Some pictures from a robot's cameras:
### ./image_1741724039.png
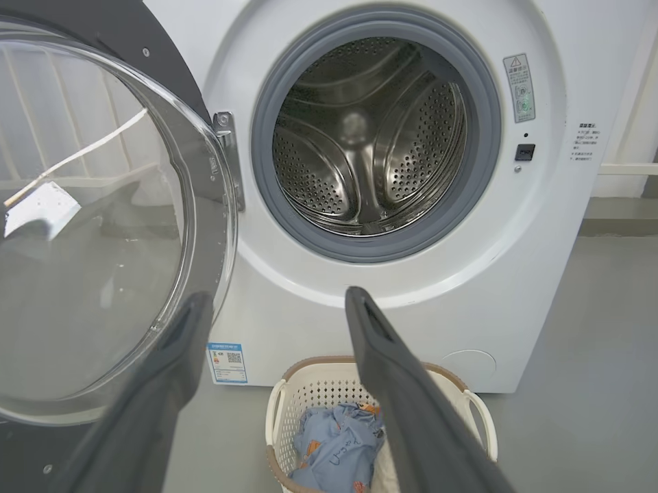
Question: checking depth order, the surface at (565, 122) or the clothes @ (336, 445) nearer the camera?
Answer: the surface at (565, 122)

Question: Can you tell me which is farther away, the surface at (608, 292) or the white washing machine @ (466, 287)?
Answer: the surface at (608, 292)

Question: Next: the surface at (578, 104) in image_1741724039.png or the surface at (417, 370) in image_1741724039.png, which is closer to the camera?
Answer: the surface at (417, 370) in image_1741724039.png

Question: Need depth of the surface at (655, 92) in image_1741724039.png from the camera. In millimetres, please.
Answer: 1262 mm

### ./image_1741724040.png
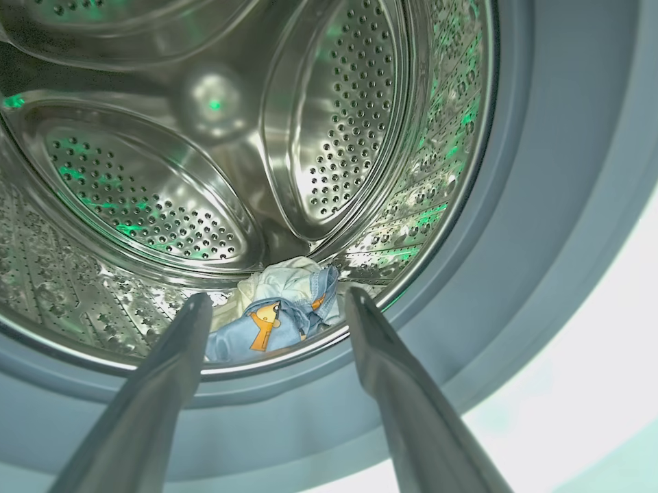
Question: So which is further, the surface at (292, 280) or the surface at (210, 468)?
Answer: the surface at (292, 280)

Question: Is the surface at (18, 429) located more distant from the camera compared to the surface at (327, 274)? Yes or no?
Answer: no

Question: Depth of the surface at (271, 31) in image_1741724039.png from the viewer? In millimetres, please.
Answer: 380 mm

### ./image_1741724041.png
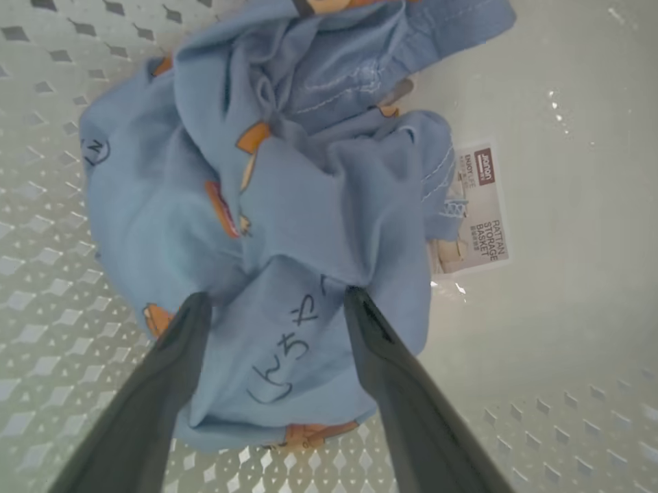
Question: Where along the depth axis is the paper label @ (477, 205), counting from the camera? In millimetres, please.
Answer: 182 mm

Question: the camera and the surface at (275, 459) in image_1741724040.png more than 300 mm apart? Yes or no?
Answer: no

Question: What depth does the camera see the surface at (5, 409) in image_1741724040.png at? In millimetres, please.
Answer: 132 mm

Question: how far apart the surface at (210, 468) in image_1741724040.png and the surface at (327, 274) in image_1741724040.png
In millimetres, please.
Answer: 199 mm

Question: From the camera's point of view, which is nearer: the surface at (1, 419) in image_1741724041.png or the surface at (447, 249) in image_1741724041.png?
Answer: the surface at (1, 419) in image_1741724041.png

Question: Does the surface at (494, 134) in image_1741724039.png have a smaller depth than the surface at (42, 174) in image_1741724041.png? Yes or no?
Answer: no

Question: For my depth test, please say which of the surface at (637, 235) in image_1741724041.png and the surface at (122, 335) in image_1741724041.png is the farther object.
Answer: the surface at (637, 235) in image_1741724041.png

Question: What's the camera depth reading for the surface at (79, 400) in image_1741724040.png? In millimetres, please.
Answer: 162 mm

